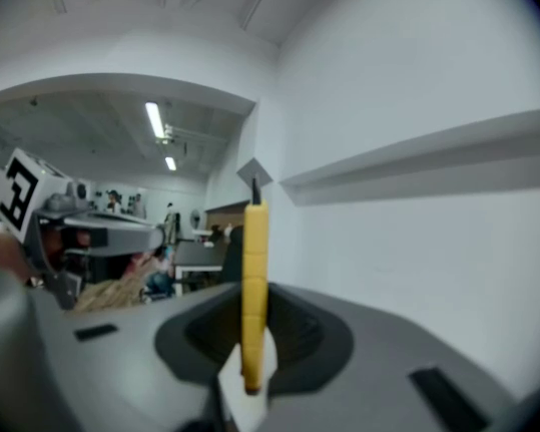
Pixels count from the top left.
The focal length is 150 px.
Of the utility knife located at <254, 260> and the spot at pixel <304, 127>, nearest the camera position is the utility knife located at <254, 260>.
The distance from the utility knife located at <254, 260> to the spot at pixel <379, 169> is 68.3 cm.
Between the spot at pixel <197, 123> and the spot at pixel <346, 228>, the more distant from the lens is the spot at pixel <197, 123>.
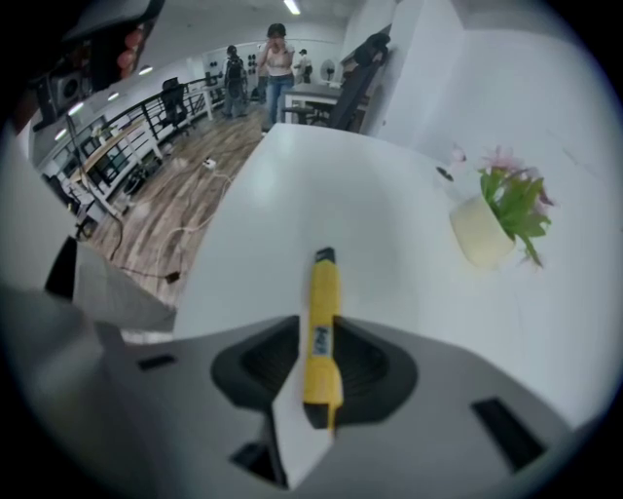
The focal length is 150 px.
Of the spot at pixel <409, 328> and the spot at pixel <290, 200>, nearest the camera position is the spot at pixel <409, 328>.
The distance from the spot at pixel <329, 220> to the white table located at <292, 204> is 5.4 cm.
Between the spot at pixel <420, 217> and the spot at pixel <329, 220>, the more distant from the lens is the spot at pixel <420, 217>.
